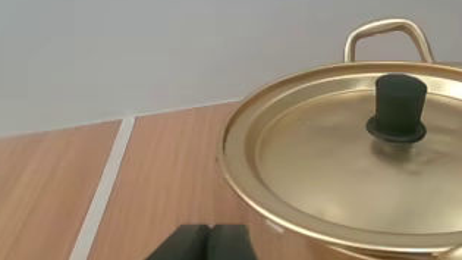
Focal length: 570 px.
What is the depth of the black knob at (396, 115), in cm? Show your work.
Physical size ≈ 3.3 cm
Edges: (394, 143), (400, 74)
Size in pixels = √((400 − 394)² + (143 − 74)²) = 69 px
Distance from the camera = focal length × physical size / size in pixels = 570 × 3.3 / 69 = 27.3 cm
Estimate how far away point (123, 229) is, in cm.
36.5
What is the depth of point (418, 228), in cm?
21.9
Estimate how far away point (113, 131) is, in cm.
48.8
